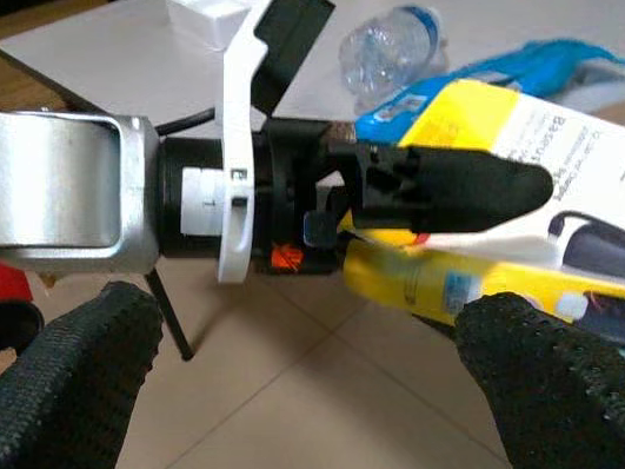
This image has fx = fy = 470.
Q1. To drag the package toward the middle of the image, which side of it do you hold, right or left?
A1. Left

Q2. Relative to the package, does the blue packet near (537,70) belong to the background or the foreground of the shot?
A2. The background

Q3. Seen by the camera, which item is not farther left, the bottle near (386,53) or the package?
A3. The package

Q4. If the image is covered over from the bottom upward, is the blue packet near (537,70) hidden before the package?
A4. No

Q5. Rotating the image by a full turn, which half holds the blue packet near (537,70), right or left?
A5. Right

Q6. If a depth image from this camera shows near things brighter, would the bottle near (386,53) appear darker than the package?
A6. Yes

